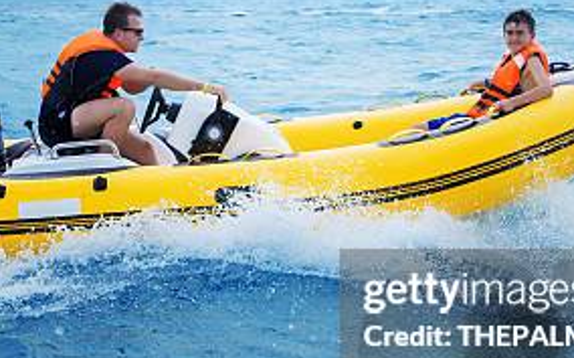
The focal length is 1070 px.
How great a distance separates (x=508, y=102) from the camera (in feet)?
20.5

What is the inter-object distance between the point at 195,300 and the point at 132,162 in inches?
38.3

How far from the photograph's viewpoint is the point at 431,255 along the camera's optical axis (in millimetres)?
5529

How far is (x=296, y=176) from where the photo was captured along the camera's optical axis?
18.1ft

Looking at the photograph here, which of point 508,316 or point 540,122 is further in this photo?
point 540,122

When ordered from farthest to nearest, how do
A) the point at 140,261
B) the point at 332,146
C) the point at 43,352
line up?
1. the point at 332,146
2. the point at 140,261
3. the point at 43,352

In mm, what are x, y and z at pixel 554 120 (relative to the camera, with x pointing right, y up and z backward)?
(1516, 333, -6167)

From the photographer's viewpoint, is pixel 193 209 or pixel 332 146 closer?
pixel 193 209

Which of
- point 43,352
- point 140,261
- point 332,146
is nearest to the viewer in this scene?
point 43,352

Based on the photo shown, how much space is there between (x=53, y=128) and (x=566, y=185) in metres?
3.04

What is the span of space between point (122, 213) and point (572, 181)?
299cm

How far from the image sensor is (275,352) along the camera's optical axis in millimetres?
4414

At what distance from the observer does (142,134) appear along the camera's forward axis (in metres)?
5.81

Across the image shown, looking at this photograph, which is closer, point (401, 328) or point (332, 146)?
point (401, 328)

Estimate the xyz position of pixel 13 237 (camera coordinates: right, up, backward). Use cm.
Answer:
(-136, -29, -526)

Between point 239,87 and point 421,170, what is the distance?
10073 millimetres

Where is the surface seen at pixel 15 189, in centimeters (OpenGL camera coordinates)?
(-136, -5, -527)

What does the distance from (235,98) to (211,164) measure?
29.6 ft

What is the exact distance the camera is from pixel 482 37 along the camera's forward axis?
94.0 feet

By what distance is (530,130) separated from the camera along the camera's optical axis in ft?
19.8

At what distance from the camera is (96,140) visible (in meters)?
5.54

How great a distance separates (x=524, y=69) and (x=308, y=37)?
77.2 ft

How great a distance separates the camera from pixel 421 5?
59.6m
